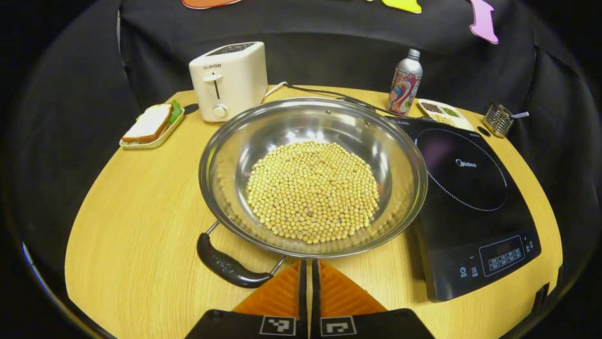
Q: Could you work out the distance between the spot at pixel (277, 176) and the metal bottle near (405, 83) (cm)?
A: Roughly 35.1 centimeters
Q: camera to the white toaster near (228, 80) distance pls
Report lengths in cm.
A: Roughly 31.7 centimeters
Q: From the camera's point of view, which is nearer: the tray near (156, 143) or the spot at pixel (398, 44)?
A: The tray near (156, 143)
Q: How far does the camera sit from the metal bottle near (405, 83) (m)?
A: Roughly 0.361 meters
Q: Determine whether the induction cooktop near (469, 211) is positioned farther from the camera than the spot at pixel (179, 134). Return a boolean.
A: False
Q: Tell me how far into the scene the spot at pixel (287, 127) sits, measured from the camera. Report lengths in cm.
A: Roughly 30.6 centimeters
